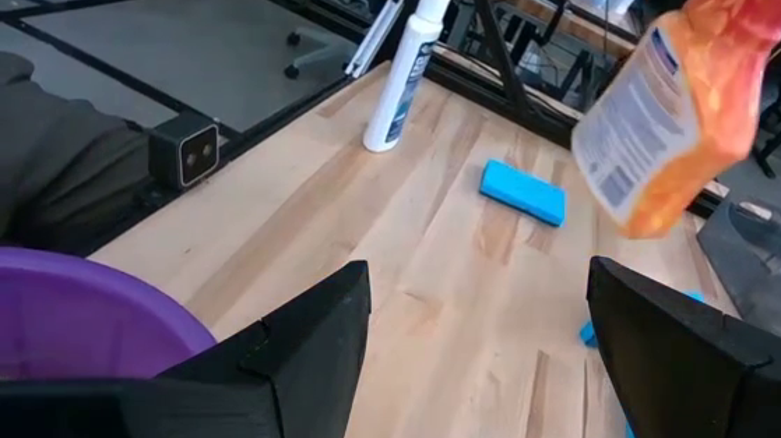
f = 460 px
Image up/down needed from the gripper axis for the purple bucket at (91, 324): down
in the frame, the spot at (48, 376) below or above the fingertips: below
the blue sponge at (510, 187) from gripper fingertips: 43 centimetres
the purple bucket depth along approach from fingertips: 4 centimetres
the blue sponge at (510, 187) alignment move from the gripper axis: 6 centimetres to the right; 11 centimetres down
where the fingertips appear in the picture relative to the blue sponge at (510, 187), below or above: below
